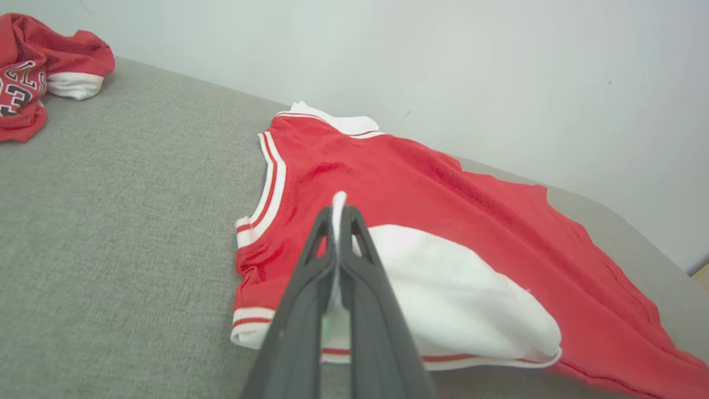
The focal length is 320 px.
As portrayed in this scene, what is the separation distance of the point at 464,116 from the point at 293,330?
27.65 inches

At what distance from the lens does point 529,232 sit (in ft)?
1.198

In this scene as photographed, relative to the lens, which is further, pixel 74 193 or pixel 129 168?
pixel 129 168

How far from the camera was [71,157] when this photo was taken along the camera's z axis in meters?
0.219

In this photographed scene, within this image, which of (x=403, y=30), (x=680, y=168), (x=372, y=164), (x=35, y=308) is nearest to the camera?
(x=35, y=308)

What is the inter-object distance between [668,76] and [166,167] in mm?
953

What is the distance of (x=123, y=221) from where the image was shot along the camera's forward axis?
0.194m

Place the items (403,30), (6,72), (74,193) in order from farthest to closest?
1. (403,30)
2. (6,72)
3. (74,193)

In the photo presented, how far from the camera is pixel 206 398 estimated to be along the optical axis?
0.479 ft

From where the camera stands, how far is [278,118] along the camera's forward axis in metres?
0.356

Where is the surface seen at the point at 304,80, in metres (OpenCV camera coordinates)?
(-0.095, -0.227, 0.611)

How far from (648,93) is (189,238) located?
0.931 metres

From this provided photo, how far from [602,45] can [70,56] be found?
2.764ft

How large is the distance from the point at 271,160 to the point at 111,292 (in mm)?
169

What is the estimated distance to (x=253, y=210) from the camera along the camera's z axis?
243mm

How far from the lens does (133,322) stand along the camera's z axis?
156 mm

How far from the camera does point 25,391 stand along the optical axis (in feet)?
0.396

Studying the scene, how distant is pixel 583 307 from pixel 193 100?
448mm

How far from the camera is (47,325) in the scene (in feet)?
0.459

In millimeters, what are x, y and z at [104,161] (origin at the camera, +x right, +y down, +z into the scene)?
(-187, -29, 226)

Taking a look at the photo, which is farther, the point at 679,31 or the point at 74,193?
the point at 679,31

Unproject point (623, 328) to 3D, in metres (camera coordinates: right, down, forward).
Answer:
(0.235, 0.112, 0.281)

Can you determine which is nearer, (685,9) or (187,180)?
(187,180)
